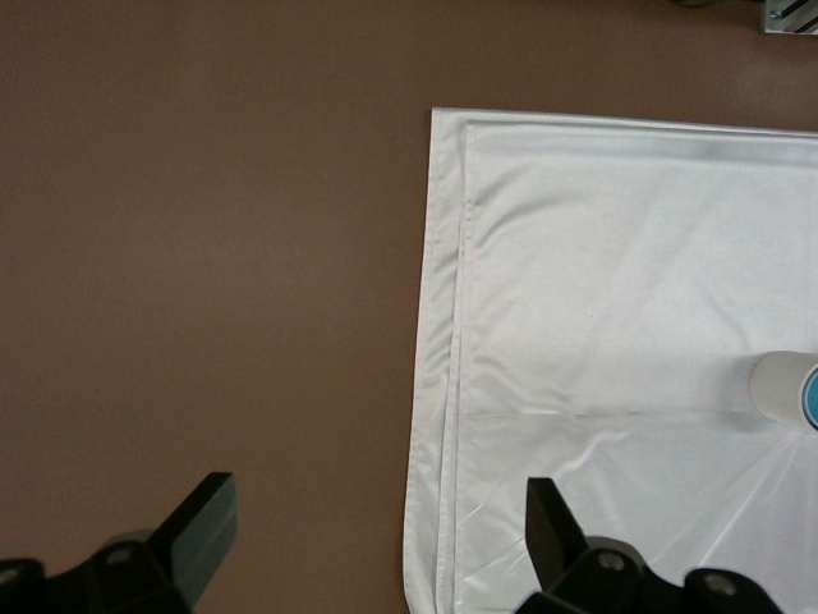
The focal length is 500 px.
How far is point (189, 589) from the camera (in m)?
0.124
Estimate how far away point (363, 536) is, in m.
0.613
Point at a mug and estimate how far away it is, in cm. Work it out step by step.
Position in the image: (781, 388)
Edges: (783, 352), (783, 421)
Apparent size = 421 - 352 = 69 px
True size: about 8.4 cm
Depth = focal length * true size / apparent size = 500 * 8.4 / 69 = 60.9 cm
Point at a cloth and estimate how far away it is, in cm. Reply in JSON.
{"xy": [614, 256], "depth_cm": 60.9}
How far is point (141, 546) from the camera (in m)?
0.110
